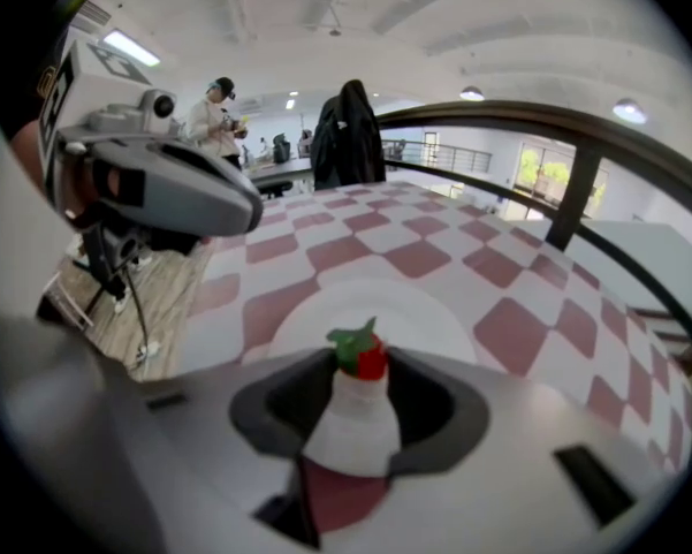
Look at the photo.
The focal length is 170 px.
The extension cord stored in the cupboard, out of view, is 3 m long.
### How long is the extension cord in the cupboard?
The extension cord is 3 m long.

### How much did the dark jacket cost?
The photo can't show what the jacket cost, so I can't tell.

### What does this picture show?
A gripper holds a small white object with a red and green top over a white plate on a red and white checkered tablecloth, with another gripper device, a dark jacket and a person in a cap in the background.

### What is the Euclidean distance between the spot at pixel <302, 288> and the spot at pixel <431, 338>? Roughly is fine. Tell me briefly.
Somewhere around 0.14 m.

